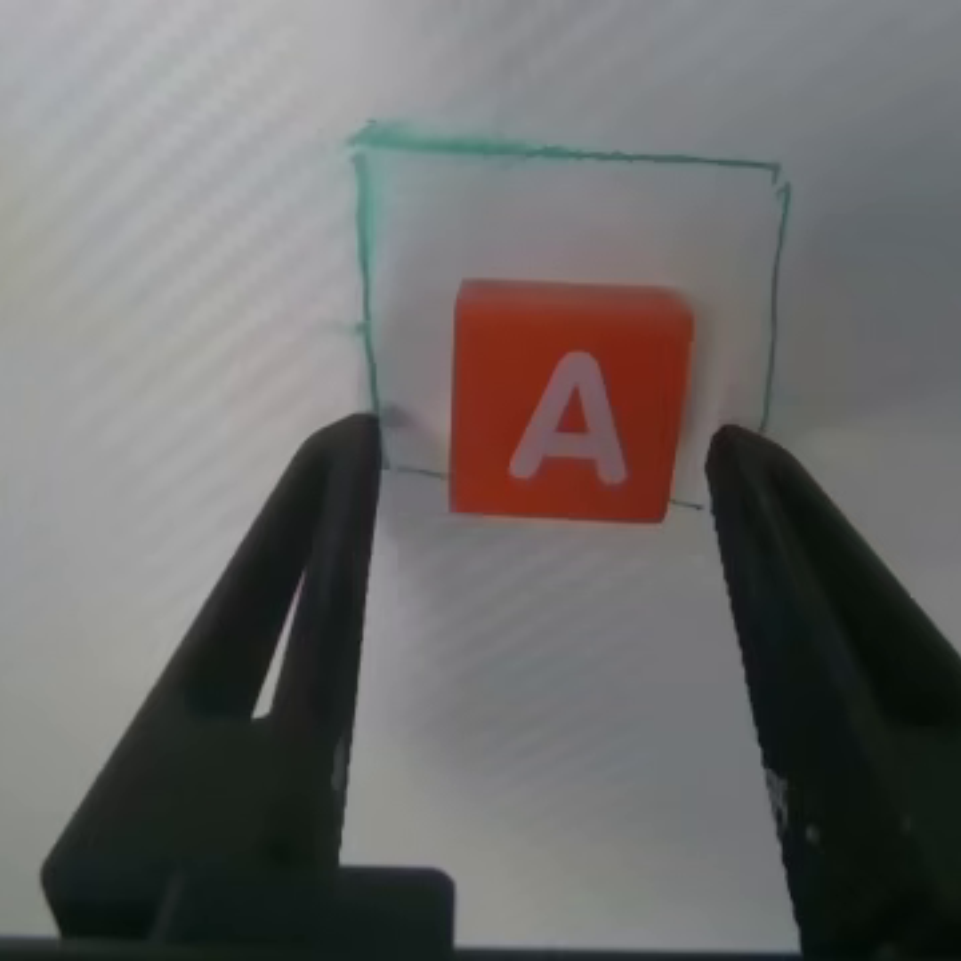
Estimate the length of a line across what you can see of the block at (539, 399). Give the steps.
Real span ≈ 2.9 cm
Edge pixels: (455, 395), (682, 406)
Span in pixels = √((682 - 455)² + (406 - 395)²) = 227 px
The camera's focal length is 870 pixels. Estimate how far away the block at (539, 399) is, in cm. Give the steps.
Distance = focal length · real span / span in pixels = 870 · 2.9 / 227 = 11.1 cm
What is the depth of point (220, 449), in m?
0.134
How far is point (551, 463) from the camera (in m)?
0.115
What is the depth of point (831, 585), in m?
0.108
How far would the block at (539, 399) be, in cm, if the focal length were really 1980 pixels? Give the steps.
Distance = focal length · real span / span in pixels = 1980 · 2.9 / 227 = 25.3 cm
